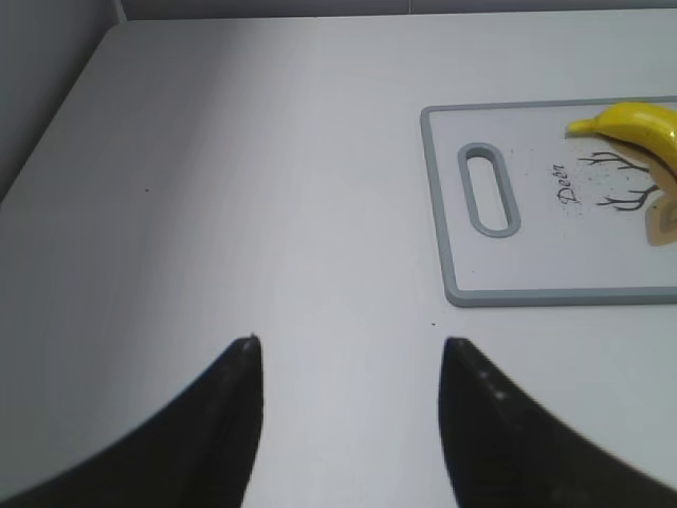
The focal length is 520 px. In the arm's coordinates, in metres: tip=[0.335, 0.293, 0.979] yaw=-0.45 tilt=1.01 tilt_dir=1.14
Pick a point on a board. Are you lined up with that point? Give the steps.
Board: at (528, 266)
Spot straight below the gripper: below the picture
Offset right in the picture ≈ 0.134 m
Offset up in the picture ≈ 0.179 m
Picture right, in the arm's axes = (cos(yaw), sin(yaw)) = (cos(-0.45), sin(-0.45)) = (0.900, -0.435)
Picture up, in the arm's axes = (-sin(yaw), cos(yaw)) = (0.435, 0.900)
Move = offset right × picture right + offset up × picture up = 0.134 × (0.900, -0.435) + 0.179 × (0.435, 0.900) = (0.198, 0.103) m
Goal = tip + move = (0.335, 0.293) + (0.198, 0.103) = (0.533, 0.396) m
Length of the move = √(0.198² + 0.103²) = 0.223 m
Lined up (within 0.02 m)? 0.223 ≥ 0.02, so no
